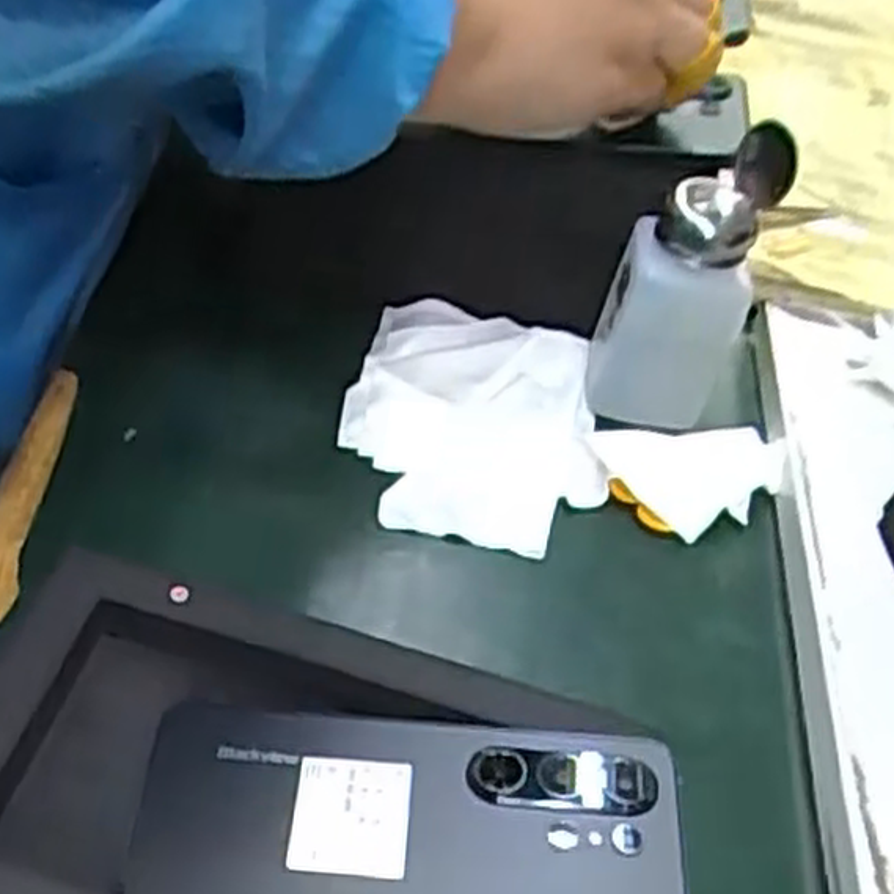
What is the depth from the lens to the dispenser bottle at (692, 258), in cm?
51.3
